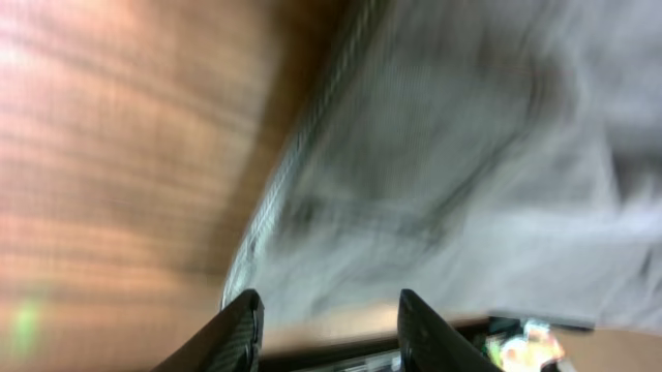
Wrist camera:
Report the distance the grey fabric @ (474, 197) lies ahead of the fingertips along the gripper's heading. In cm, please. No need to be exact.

6 cm.

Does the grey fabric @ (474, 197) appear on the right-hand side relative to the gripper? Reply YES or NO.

YES.

